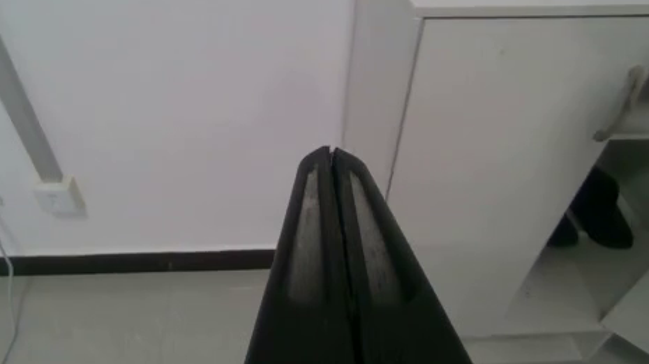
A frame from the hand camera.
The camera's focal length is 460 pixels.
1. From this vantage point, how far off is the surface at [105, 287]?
About 109.9 cm from the camera.
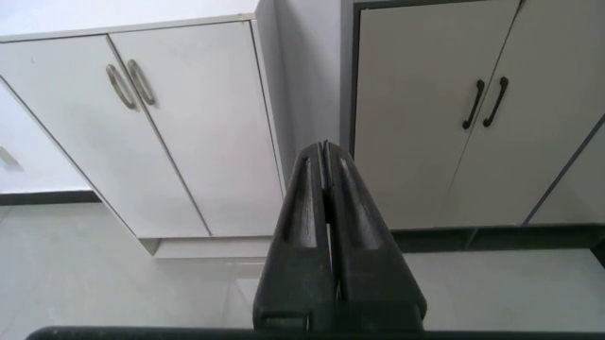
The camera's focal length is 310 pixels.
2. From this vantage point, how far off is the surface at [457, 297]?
About 100.7 cm from the camera.
